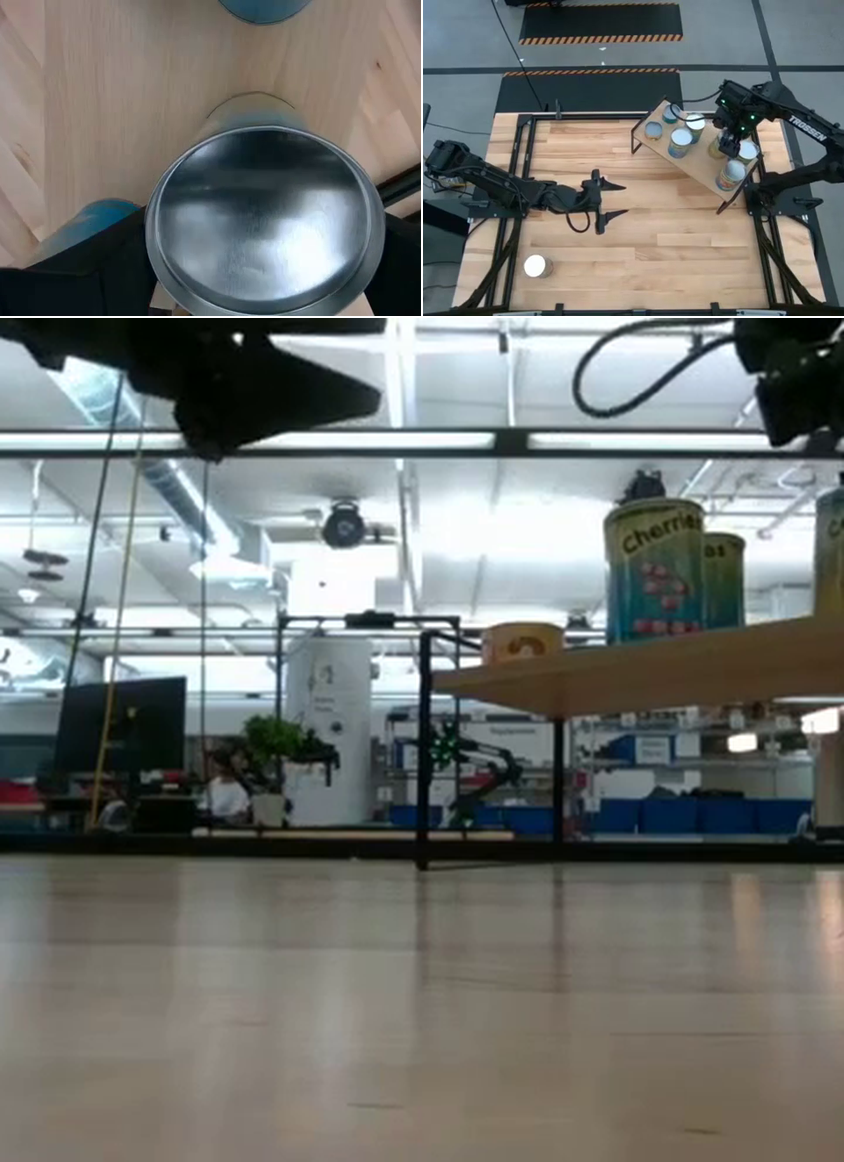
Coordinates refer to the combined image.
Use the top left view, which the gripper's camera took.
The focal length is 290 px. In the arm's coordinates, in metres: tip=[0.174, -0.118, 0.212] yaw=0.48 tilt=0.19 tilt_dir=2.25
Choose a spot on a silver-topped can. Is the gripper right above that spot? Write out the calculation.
Silver-topped can: pixel (263, 229)
Going straight down, the gripper lands at: (258, 208)
Offset right in the picture: about 0.000 m
Offset up in the picture: about 0.004 m
Picture right, in the arm's axes = (cos(yaw), sin(yaw)) = (cos(0.48), sin(0.48)) = (0.887, 0.462)
Picture up, in the arm's axes = (-sin(yaw), cos(yaw)) = (-0.462, 0.887)
Move = offset right * picture right + offset up * picture up = 0.000 * (0.887, 0.462) + 0.004 * (-0.462, 0.887) = (-0.002, 0.004) m
New position = tip + move = (0.174, -0.118) + (-0.002, 0.004) = (0.172, -0.114) m
Distance to move = sqrt((-0.002)^2 + 0.004^2) = 0.004 m
Lined up (within 0.02 m)? 0.004 < 0.02, so yes
